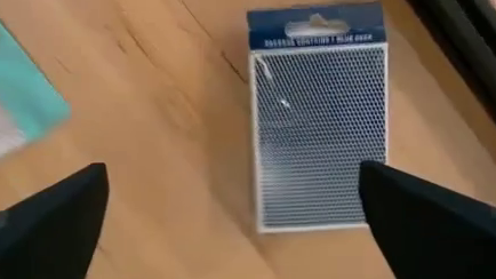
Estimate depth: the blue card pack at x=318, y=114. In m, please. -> 0.172 meters.
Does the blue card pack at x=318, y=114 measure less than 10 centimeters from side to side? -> Yes.
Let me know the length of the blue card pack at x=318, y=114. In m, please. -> 0.107 meters.
